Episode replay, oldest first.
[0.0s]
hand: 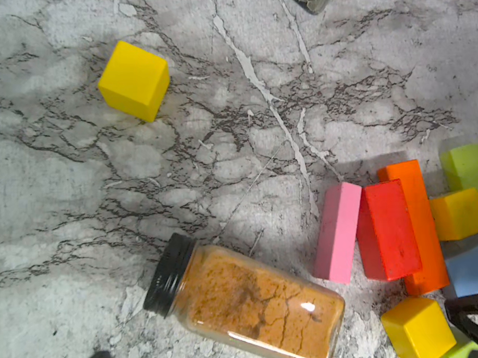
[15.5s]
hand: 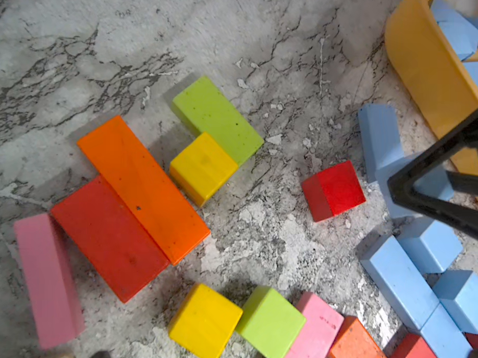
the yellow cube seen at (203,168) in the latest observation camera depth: 8 inches
